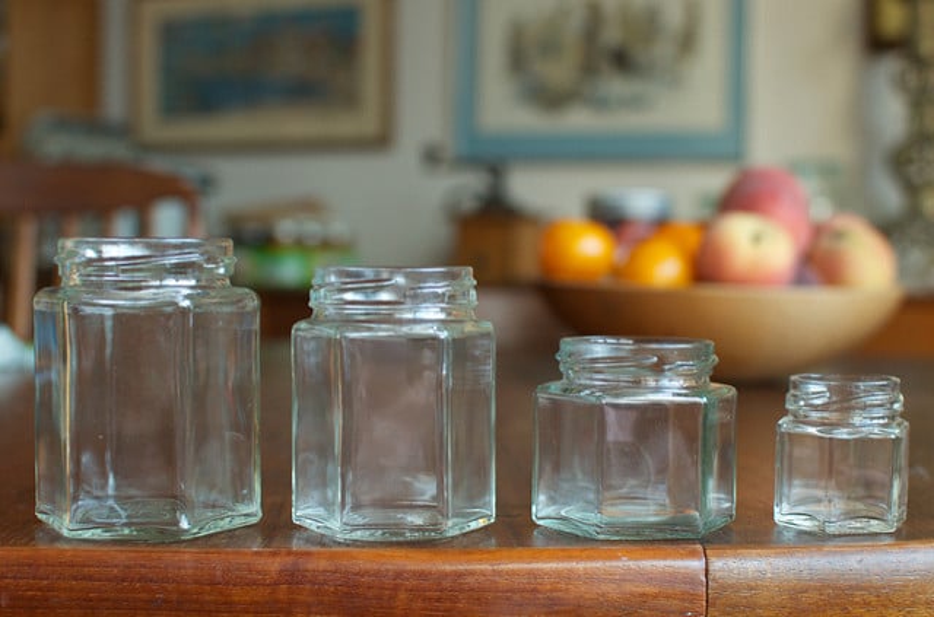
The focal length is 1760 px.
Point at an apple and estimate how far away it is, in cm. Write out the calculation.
Pixel: (746, 251)
Edges: (701, 247), (797, 255)
Size in pixels = √((797 - 701)² + (255 - 247)²) = 96 px
Real size ≈ 6.7 cm
Depth = focal length × real size / size in pixels = 1760 × 6.7 / 96 = 122.8 cm
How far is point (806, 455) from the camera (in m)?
0.75
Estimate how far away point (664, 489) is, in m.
0.72
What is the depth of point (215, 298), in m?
0.73
